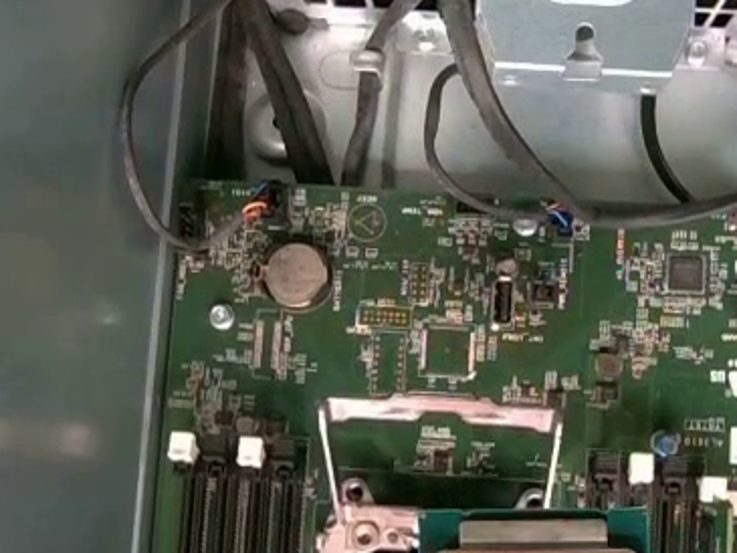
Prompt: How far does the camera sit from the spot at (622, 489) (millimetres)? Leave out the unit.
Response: 227

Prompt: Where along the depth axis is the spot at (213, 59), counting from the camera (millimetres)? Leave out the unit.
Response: 289

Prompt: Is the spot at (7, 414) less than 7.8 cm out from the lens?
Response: no

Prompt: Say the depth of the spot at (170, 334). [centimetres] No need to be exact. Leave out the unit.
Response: 27

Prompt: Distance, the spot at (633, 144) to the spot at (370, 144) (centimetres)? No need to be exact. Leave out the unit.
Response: 9

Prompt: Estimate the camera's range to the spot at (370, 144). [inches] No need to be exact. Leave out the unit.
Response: 11

